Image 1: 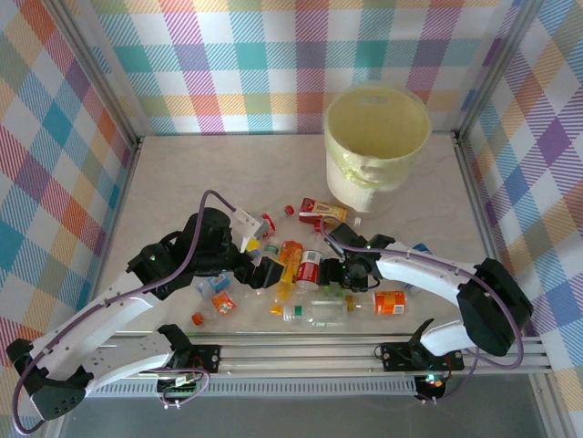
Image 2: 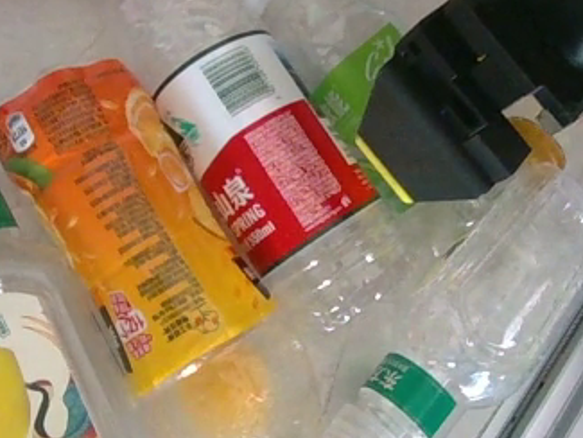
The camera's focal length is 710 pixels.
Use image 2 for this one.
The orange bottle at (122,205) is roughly 53 mm across.
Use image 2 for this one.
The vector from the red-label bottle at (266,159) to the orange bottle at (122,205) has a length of 57 mm.
